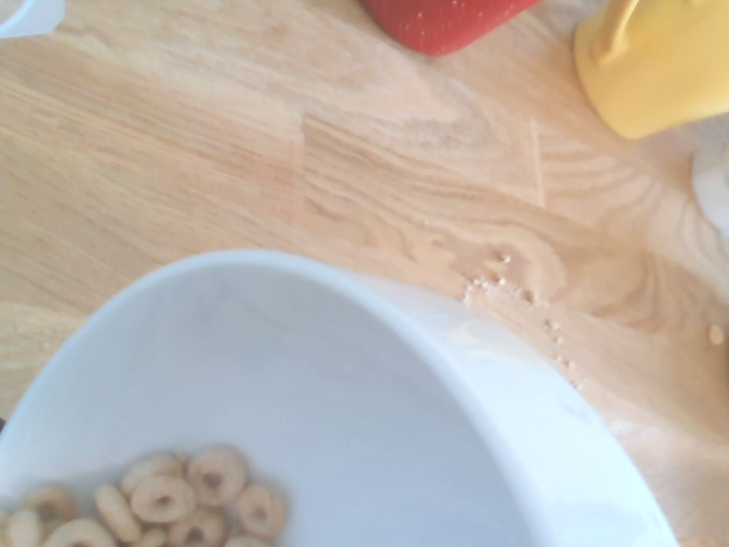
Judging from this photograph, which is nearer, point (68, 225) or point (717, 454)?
point (68, 225)

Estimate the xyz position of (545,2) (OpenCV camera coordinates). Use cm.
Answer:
(10.0, -15.1, 51.3)

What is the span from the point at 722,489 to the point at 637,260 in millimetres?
129

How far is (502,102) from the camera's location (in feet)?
1.508

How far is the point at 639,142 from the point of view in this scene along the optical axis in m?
0.542

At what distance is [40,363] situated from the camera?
0.268 metres

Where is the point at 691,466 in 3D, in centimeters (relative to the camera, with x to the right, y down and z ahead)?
(17.0, 10.0, 48.7)

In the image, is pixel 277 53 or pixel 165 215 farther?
pixel 277 53

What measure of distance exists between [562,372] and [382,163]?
0.133 meters

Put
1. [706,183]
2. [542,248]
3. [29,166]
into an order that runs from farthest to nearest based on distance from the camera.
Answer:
1. [706,183]
2. [542,248]
3. [29,166]

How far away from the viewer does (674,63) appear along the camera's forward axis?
469 mm

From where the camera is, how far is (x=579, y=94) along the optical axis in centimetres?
51.1

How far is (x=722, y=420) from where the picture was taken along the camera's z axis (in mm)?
519

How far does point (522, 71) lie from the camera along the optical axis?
0.478 meters

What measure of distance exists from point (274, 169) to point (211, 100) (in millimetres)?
34

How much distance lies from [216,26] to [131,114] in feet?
0.187

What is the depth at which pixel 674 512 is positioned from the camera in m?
0.463

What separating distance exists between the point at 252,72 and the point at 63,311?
0.124m

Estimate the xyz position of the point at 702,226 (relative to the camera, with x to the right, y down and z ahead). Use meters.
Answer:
(0.206, -0.029, 0.565)

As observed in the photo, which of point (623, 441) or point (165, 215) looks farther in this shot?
point (623, 441)

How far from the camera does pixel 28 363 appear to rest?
0.871ft

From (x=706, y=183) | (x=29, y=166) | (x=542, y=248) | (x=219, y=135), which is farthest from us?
(x=706, y=183)

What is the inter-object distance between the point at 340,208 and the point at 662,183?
0.852 feet
